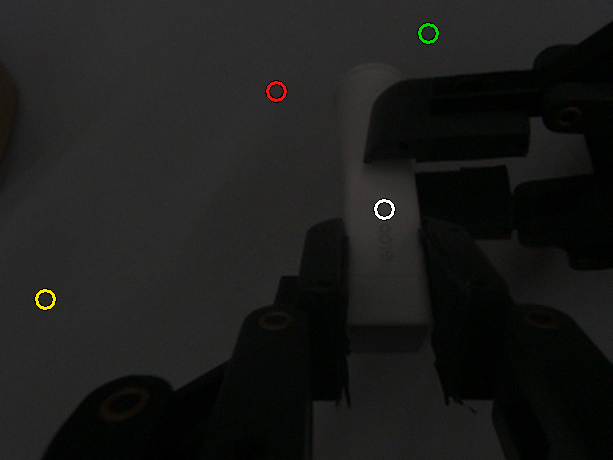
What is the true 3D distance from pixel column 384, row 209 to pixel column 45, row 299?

15.5 centimetres

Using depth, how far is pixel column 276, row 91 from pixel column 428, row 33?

9.4 centimetres

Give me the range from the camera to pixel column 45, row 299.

17.8 centimetres

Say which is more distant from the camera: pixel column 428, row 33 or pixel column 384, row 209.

Pixel column 428, row 33

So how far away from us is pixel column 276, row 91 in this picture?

21.4 centimetres

